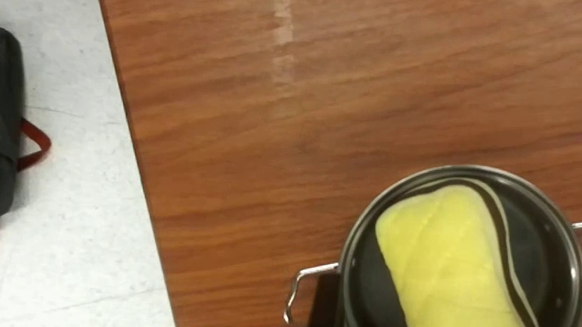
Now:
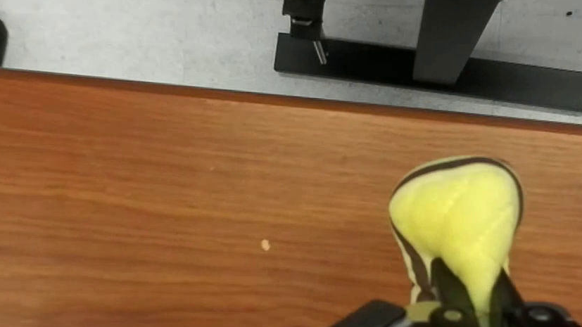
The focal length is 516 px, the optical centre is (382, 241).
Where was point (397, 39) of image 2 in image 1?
out of view
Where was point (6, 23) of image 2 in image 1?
[16, 35]
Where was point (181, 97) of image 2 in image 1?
out of view
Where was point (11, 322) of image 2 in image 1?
[263, 160]
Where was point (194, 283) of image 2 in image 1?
[468, 46]
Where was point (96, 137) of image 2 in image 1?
out of view
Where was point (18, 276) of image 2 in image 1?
[256, 102]
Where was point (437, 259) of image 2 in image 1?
moved
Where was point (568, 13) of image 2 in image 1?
out of view
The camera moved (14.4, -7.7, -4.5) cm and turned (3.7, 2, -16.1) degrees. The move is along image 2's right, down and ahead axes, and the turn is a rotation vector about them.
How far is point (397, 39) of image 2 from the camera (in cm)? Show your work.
Match in image 1: out of view, so can't triangulate
Estimated depth ≈ 99.3 cm
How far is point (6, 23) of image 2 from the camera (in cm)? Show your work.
Match in image 1: (16, 35)
Lens distortion: small
With the camera's turn undone = (16, 35) rotated by (-3.7, -2, 16.1) degrees = (67, -26)
Parallax in x = 67 - 6 = 61 px
Pixels from centre = 67 - 382 = -315 px
Depth = (focal length * move right - pixels from centre * move ahead) / parallax = (516 * 14.4 - (-315) * (-4.5)) / 61 = (7430.4 - 1417.5) / 61 = 6012.9 / 61 = 98.6 cm
